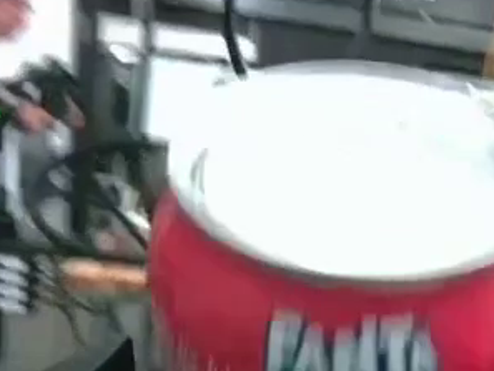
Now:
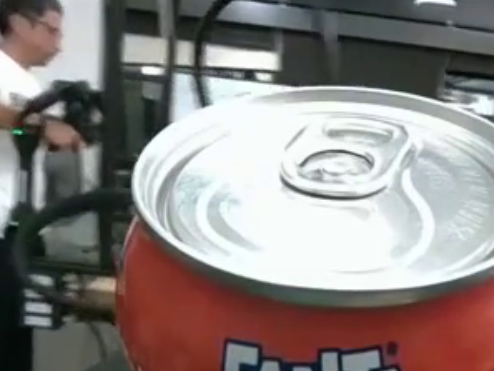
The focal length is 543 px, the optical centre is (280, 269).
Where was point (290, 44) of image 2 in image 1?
[267, 31]
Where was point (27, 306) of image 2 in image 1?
out of view
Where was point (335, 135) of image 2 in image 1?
moved
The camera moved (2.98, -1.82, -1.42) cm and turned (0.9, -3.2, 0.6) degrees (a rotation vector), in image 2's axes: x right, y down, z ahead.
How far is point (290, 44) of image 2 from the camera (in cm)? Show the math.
In image 1: (267, 31)
Lens distortion: small
Corrected for the turn = (267, 31) rotated by (-0.9, 3.2, -0.6) degrees = (295, 41)
Parallax in x = 295 - 290 = 5 px, too small to triangulate
Depth by eye ≈ 398.1 cm
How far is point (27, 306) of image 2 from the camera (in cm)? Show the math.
In image 1: out of view, so can't triangulate
Depth by eye ≈ 160.4 cm
